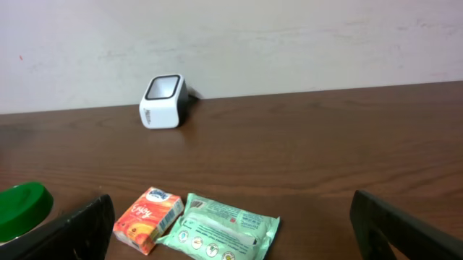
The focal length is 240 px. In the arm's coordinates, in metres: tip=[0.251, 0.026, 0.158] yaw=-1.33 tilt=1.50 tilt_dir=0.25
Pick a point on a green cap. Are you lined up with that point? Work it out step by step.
Green cap: at (26, 201)
Going straight down, the gripper lands: below the picture
Gap right in the picture ≈ -0.237 m
Gap up in the picture ≈ 0.116 m
Picture right, in the arm's axes = (cos(yaw), sin(yaw)) = (cos(-1.33), sin(-1.33)) = (0.238, -0.971)
Picture up, in the arm's axes = (-sin(yaw), cos(yaw)) = (0.971, 0.238)
Move = gap right × picture right + gap up × picture up = -0.237 × (0.238, -0.971) + 0.116 × (0.971, 0.238) = (0.056, 0.258) m
New position = tip + move = (0.251, 0.026) + (0.056, 0.258) = (0.307, 0.284) m
Distance to move = √(0.056² + 0.258²) = 0.264 m
Lined up (within 0.02 m)? 0.264 ≥ 0.02, so no
